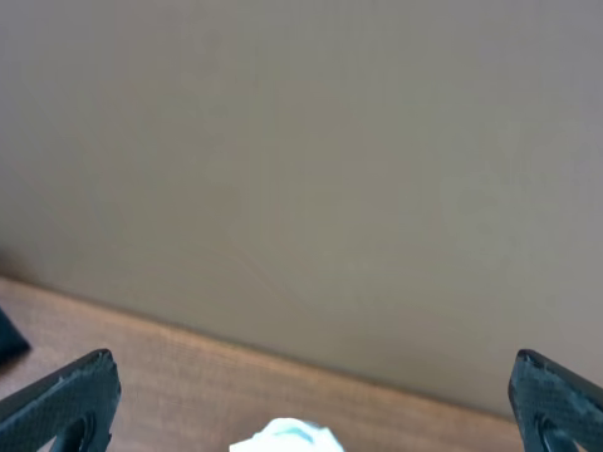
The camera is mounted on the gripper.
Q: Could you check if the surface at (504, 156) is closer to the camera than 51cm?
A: yep
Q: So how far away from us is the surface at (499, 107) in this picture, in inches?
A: 7.6in
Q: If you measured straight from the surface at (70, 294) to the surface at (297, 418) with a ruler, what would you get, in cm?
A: 19.5cm
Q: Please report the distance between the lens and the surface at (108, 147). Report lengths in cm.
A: 24.5cm
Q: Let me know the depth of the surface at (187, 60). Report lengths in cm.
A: 21.0cm
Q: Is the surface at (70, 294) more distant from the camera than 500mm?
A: nope
